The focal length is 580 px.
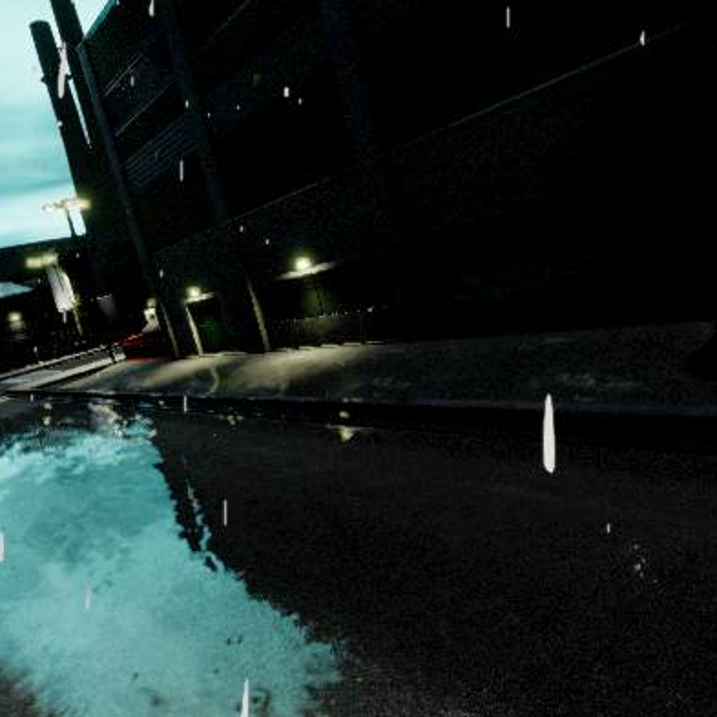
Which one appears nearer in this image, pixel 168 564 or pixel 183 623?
pixel 183 623

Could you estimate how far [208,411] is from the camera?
47.1 ft

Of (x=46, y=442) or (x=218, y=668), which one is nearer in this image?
(x=218, y=668)

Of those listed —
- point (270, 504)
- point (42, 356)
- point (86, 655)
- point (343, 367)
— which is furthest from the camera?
point (42, 356)

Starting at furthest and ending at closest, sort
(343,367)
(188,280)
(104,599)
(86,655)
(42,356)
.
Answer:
(42,356) → (188,280) → (343,367) → (104,599) → (86,655)

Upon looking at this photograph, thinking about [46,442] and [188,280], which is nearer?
[46,442]

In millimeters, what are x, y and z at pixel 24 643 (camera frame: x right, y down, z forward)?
(-3336, 2838, 5707)

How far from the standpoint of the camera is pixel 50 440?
16064mm

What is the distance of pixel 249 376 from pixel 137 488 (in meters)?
9.22

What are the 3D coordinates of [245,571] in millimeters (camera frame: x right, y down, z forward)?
(-1196, 2233, 6090)

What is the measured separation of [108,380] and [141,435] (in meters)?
16.8

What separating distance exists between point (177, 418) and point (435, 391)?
6852 mm

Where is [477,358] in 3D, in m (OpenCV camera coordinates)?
(2.51, 0.01, 12.65)

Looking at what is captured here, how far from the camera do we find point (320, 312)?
1976 centimetres

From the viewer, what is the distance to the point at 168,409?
16109 mm

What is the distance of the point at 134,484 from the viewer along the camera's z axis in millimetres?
10061

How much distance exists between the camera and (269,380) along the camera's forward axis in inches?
688

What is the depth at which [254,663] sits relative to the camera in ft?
15.1

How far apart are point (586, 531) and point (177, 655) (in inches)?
147

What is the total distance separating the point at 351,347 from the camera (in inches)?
724

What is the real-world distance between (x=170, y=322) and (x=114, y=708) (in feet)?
82.2

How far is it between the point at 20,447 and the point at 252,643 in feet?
46.5

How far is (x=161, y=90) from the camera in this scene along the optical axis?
73.9 feet
